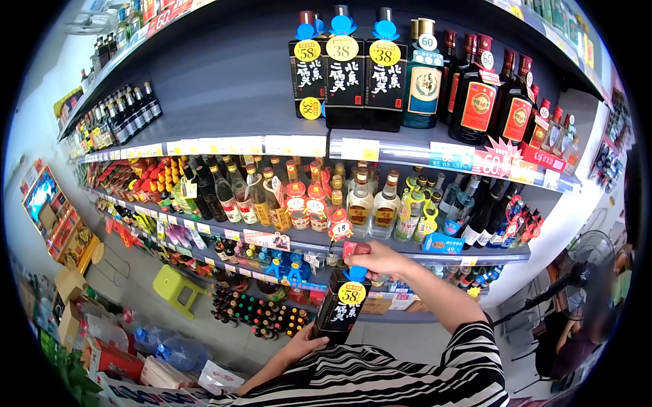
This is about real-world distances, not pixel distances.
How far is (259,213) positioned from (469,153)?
2.112ft

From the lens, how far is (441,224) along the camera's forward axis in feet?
2.202

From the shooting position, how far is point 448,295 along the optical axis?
0.981 feet

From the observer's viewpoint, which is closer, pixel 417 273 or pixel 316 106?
pixel 417 273

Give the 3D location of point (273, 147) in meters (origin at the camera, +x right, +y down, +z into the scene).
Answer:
(-0.106, -0.107, 0.429)

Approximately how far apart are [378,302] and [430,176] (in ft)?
2.597

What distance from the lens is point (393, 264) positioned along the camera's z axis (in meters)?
0.355

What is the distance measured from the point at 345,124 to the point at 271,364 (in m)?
0.564

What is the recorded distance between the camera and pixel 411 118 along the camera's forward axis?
41.5cm

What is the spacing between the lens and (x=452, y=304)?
11.53 inches

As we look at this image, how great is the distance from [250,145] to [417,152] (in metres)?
0.352

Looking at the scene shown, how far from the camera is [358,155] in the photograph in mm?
396

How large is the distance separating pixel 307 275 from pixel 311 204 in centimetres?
46.2

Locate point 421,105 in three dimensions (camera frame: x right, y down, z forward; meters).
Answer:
(0.210, -0.194, 0.378)

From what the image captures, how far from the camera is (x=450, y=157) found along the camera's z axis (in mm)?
359

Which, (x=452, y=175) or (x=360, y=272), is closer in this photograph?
(x=360, y=272)

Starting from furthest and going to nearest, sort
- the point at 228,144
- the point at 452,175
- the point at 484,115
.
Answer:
the point at 452,175, the point at 228,144, the point at 484,115

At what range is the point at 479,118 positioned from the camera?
32.6 cm

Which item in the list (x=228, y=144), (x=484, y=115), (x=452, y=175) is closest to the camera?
(x=484, y=115)

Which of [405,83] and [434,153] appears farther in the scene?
[434,153]

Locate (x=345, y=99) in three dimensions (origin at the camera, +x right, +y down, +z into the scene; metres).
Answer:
(0.043, -0.187, 0.367)

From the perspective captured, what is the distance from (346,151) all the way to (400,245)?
45.5cm

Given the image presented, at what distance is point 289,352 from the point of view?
375 mm
